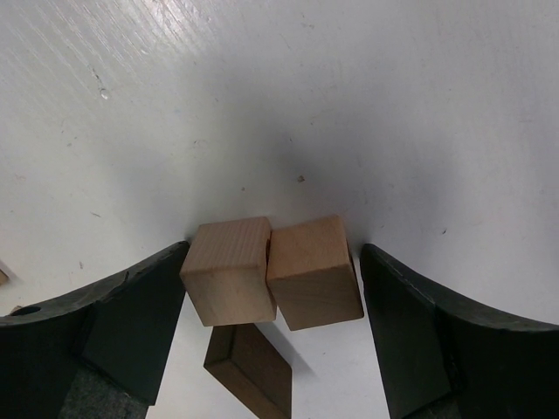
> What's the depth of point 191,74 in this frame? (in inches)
4.4
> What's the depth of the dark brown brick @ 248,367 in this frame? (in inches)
6.2
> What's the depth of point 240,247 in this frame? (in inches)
5.0
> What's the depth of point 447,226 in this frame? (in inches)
5.5
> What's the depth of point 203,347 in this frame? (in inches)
7.5
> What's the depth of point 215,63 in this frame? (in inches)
4.3
